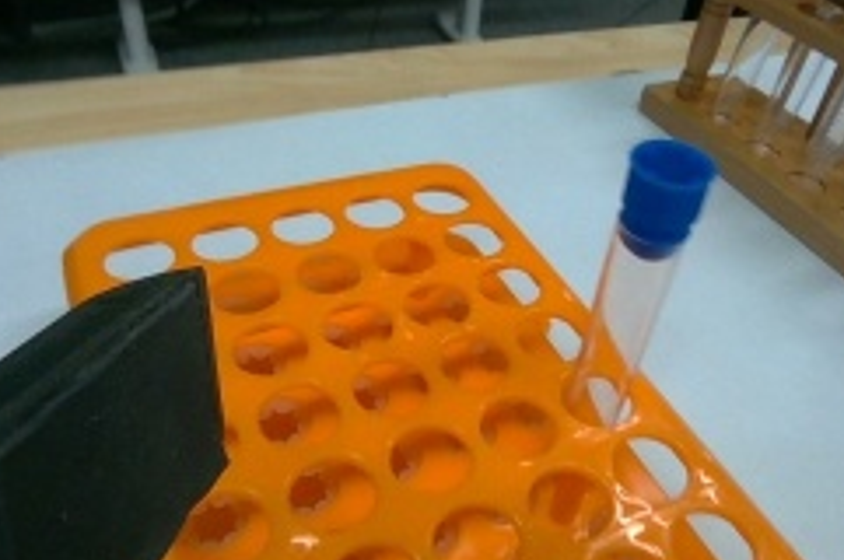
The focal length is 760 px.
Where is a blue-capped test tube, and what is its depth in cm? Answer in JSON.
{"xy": [670, 169], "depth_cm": 14.3}
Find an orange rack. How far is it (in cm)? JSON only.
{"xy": [443, 540], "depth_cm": 15.8}
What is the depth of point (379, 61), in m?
0.464
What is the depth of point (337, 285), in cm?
21.6
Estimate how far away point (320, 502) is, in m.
0.162
